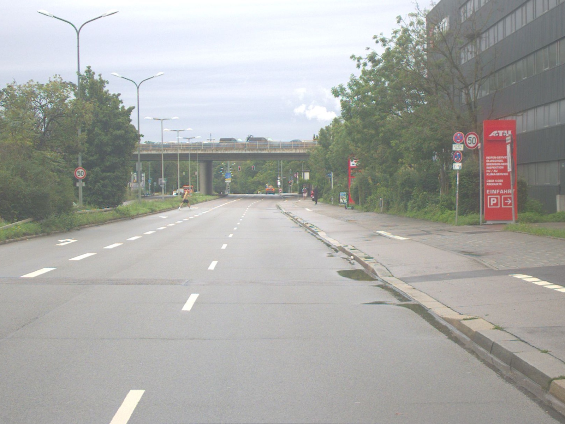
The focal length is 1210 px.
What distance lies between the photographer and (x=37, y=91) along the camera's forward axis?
48.1 meters

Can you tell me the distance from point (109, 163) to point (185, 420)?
192ft

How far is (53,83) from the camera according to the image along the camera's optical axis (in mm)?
47840

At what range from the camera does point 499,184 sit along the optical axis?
136 feet

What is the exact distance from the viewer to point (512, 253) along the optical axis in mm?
24752

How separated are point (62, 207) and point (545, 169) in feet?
63.2

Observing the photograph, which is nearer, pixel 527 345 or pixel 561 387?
pixel 561 387

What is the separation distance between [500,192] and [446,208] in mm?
9470

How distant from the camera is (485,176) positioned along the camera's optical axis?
147ft

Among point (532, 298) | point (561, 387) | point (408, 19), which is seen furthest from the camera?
point (408, 19)

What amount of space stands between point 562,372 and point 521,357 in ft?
3.02

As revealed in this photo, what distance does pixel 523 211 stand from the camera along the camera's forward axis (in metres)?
41.6

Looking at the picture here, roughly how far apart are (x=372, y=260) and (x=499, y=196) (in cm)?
1685

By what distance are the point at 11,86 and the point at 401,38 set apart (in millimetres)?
17848

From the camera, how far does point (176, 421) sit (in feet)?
26.5

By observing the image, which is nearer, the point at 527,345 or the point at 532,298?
the point at 527,345

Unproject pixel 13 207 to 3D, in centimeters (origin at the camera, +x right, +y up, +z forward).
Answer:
(-920, 16, 4131)

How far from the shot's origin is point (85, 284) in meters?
19.6

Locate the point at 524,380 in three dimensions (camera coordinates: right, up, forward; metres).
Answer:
(1.98, -1.37, 9.96)

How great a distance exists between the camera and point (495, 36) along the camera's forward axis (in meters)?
48.9

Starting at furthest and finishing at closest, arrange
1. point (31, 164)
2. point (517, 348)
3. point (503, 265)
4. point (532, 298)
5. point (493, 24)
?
1. point (493, 24)
2. point (31, 164)
3. point (503, 265)
4. point (532, 298)
5. point (517, 348)

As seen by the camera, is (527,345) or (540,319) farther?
(540,319)

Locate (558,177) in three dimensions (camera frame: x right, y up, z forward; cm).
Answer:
(1063, 132, 4678)
